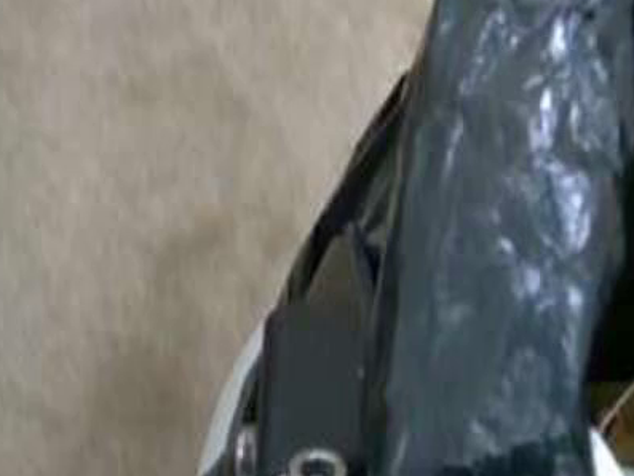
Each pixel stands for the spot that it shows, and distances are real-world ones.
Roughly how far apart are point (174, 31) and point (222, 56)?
0.140 feet

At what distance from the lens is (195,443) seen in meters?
0.525

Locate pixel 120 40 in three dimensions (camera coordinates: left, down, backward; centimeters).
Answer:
(16.0, -12.0, -63.8)

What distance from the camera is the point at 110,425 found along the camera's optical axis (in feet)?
1.674

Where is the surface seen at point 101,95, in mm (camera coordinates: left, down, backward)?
(168, -83, -611)

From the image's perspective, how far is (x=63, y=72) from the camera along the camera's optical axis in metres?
0.607

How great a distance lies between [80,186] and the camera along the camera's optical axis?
0.573 meters

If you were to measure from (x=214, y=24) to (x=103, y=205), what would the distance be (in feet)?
0.568

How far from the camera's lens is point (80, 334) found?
0.529m

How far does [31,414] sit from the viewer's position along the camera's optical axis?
496mm

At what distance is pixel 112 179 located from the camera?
0.584m

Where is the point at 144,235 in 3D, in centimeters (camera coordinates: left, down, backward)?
(12.7, -0.1, -57.5)

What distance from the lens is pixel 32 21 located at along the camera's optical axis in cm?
61.6

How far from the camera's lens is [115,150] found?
59.5 cm
